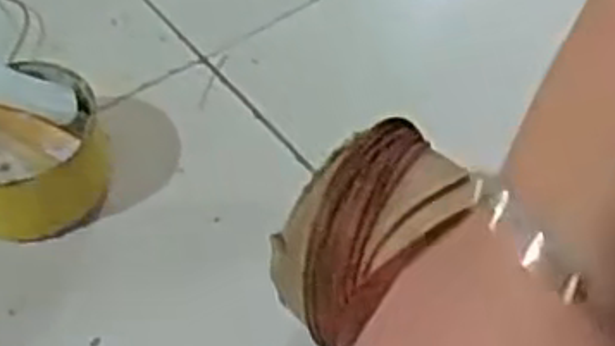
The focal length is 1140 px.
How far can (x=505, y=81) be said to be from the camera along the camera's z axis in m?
0.69

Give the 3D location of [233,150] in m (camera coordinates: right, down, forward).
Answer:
(-0.041, -0.012, 0.629)

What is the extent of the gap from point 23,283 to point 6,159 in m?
0.06

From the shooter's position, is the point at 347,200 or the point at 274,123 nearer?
the point at 347,200

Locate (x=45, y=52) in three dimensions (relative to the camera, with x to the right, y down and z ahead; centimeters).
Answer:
(-15.2, -7.0, 66.9)

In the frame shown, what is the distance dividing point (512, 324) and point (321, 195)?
19.5cm

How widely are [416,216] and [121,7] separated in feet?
0.98

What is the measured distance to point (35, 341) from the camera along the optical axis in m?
0.56

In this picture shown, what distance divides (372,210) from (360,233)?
0.01 metres

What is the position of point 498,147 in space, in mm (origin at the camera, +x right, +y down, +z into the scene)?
(114, -15, 675)

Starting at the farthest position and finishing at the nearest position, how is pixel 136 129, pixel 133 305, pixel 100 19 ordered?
pixel 100 19, pixel 136 129, pixel 133 305

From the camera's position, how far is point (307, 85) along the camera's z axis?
0.67 m

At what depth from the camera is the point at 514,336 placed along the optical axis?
305mm

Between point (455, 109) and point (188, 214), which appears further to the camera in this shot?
point (455, 109)

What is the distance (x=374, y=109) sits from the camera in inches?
26.78

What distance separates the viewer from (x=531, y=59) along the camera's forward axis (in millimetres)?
699

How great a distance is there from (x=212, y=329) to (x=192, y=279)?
30 millimetres

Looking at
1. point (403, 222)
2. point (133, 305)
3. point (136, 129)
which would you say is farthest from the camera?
point (136, 129)

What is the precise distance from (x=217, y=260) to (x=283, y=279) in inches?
3.49

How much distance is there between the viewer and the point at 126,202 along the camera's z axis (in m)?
0.60

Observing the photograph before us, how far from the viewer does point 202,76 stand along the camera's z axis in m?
0.66

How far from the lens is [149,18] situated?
0.70 meters
